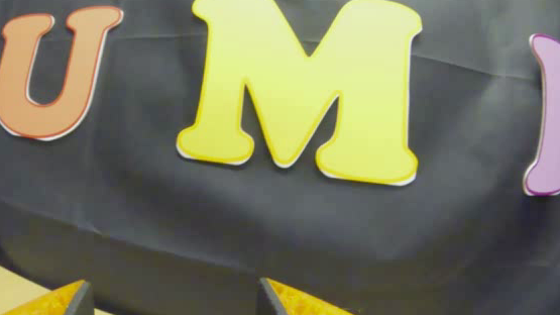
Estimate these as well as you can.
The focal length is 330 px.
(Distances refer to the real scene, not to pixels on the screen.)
Now find how far the point at (77, 222) is from the point at (294, 221). 0.390 m
Say the depth of the point at (77, 222). 0.495 m
I want to know how far the point at (192, 222) is from the camera. 0.491 m
